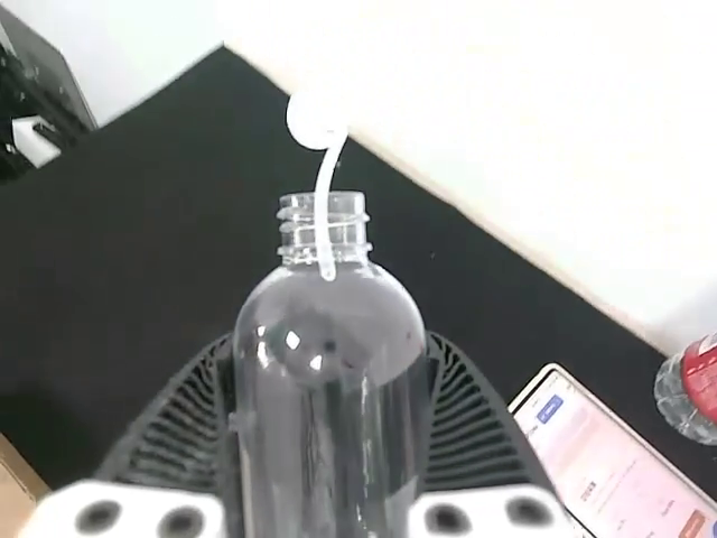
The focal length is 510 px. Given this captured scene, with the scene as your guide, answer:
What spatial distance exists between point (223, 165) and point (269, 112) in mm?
68

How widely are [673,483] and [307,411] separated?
31.8cm

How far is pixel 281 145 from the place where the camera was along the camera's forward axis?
446 mm

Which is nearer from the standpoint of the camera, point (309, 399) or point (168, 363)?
point (309, 399)

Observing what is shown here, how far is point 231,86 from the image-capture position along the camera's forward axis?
1.558 feet

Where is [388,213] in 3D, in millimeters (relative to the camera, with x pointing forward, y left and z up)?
(417, -30, 42)

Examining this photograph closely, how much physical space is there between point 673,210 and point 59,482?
43.1 centimetres

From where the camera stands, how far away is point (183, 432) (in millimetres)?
95

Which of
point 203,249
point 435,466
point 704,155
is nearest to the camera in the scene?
point 435,466

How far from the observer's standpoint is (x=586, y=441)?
12.91 inches

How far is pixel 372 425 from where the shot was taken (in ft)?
0.355

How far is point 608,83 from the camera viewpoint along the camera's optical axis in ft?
1.016

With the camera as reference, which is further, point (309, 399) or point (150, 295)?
point (150, 295)

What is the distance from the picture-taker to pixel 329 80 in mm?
463

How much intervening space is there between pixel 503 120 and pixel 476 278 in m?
0.120

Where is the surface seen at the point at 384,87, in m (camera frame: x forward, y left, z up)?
(0.428, -0.028, 0.148)

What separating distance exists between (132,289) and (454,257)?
0.247m

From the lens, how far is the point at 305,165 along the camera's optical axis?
0.437 m

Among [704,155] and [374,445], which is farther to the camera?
[704,155]

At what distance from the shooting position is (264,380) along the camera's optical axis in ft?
0.354

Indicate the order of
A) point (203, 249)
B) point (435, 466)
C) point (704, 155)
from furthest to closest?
point (203, 249)
point (704, 155)
point (435, 466)

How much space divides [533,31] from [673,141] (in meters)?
0.108

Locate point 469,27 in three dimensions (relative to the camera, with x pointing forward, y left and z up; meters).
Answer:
(0.343, -0.079, 0.159)
